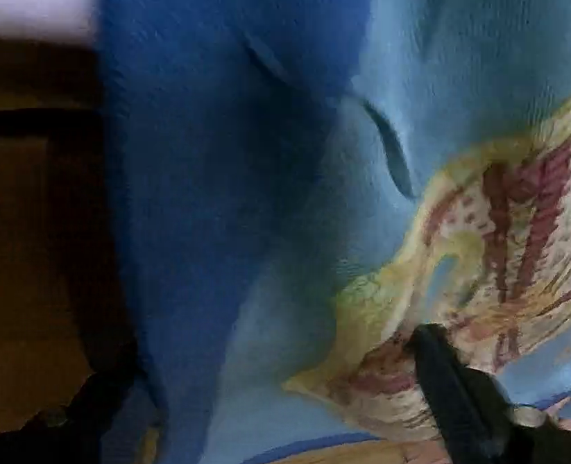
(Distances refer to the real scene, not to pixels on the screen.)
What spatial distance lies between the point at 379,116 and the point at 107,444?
0.270 ft

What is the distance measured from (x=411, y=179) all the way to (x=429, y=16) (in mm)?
33

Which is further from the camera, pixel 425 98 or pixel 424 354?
pixel 424 354

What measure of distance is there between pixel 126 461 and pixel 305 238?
0.210ft

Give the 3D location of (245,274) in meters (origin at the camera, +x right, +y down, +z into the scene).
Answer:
(-0.008, 0.009, 0.086)

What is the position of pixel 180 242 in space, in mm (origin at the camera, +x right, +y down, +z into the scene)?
(-19, 2, 76)

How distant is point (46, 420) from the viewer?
0.072 m

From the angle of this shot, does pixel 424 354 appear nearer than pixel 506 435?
No

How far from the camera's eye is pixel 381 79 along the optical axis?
69 mm

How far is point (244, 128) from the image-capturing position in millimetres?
69

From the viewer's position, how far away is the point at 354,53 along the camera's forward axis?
0.064 m

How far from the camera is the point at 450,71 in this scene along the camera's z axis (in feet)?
0.238

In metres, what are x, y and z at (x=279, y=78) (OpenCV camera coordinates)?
(-0.001, -0.024, 0.064)

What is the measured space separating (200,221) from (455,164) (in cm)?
5.6

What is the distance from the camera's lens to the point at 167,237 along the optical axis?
7.5 centimetres

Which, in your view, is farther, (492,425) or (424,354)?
(424,354)

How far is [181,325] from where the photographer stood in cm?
8.7

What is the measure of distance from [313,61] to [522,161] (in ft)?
0.187

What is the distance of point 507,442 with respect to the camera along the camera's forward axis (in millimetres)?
71

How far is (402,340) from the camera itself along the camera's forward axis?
4.44 inches
